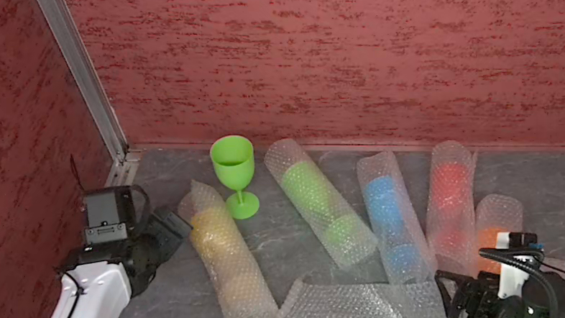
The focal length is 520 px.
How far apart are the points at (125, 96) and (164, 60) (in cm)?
15.6
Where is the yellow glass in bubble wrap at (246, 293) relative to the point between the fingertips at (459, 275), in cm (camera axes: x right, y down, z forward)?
-34.8, 4.6, 9.1
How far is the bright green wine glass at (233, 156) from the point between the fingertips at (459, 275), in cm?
50.8
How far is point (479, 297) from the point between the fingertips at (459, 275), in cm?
11.0
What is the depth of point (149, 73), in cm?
110.2
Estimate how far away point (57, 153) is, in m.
1.015
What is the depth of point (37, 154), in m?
0.946
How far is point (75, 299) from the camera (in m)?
0.540
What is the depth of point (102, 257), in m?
0.612
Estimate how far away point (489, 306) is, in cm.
70.8
